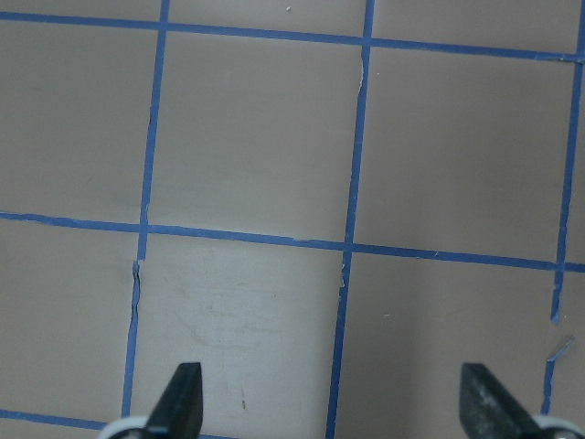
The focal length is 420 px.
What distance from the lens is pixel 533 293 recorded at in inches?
19.08

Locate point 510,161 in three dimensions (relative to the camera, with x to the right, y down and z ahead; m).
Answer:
(0.247, -0.069, 0.486)

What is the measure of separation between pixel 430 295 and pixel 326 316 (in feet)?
0.402

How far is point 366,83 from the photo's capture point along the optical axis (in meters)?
0.493

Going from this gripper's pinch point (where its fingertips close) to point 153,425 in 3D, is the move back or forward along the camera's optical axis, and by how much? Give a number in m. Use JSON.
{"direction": "back", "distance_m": 0.048}

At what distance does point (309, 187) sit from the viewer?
49.4cm

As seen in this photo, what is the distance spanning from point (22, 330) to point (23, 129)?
0.241m

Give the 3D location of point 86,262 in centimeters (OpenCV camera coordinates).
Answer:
(-24.7, 5.0, 50.3)

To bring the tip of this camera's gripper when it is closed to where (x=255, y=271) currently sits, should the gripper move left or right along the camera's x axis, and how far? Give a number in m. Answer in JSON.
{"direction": "left", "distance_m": 0.059}

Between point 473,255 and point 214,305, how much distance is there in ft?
1.005

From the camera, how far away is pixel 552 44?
0.485 m

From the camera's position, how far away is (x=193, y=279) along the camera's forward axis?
0.498 meters

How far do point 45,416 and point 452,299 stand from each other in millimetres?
501

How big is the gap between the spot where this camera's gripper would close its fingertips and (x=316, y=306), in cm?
33.6

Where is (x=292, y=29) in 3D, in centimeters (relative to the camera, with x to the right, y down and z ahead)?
(-0.3, -22.4, 49.6)

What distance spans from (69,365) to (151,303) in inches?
4.86

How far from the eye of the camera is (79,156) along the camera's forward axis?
504mm

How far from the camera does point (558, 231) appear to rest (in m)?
0.484

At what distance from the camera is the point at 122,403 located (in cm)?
50.1

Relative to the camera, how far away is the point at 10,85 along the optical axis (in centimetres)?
50.7

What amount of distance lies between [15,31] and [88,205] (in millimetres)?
228

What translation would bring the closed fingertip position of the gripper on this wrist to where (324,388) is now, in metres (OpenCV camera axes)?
(0.021, 0.137, 0.332)
